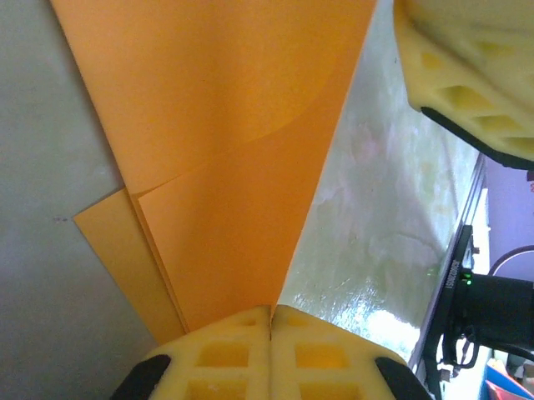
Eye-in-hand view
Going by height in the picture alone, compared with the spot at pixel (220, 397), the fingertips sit higher.
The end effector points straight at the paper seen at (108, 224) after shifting 33 mm left and 36 mm up.
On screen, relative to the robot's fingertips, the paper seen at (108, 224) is higher.
